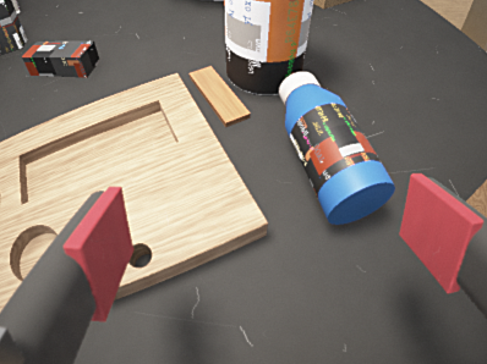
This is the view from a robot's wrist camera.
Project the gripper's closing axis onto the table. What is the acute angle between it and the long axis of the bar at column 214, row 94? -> ~64 deg
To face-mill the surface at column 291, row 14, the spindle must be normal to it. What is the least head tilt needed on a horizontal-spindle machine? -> ~0 deg
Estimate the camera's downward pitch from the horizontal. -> ~57 deg
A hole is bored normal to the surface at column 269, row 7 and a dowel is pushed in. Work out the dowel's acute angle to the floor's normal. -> ~90 deg
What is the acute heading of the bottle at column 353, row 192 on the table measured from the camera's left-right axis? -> ~75 deg
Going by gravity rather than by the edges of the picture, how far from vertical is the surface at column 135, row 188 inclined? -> ~90 deg
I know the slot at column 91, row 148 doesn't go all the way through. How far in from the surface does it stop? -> ~1.2 cm
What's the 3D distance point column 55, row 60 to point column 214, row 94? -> ~16.3 cm
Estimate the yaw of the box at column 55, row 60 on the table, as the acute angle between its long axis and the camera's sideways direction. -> ~11 deg
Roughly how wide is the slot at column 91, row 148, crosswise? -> ~4.6 cm
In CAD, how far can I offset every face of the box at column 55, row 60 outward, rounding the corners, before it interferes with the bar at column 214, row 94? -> ~10.1 cm
